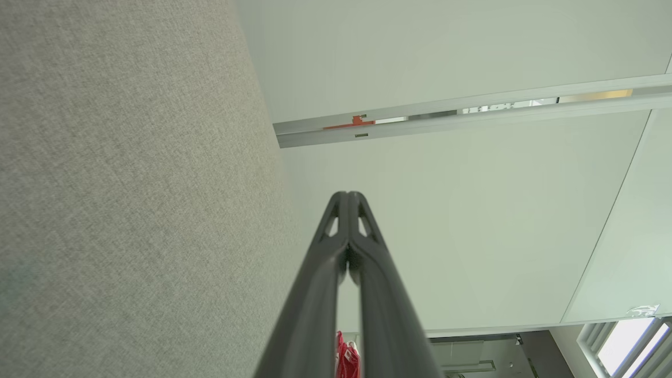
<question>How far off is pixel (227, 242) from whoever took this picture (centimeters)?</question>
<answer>I'd say 26.8 centimeters.</answer>
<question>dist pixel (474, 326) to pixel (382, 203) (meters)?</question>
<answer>They're about 0.769 meters apart.</answer>
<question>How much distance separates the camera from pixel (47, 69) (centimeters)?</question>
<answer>Looks like 13.2 centimeters.</answer>
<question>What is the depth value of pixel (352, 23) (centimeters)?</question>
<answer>That's 61.8 centimeters.</answer>
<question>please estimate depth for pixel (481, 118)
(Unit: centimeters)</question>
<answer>Approximately 71.6 centimeters.</answer>
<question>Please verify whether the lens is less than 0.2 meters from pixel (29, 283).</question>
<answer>yep</answer>
